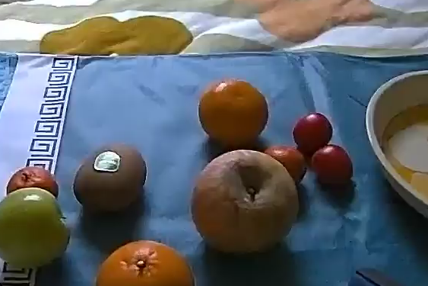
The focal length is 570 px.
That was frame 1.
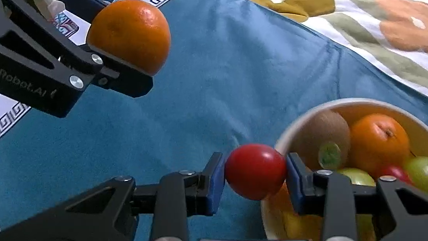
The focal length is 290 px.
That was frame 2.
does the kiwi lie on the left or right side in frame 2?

right

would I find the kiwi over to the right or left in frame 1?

left

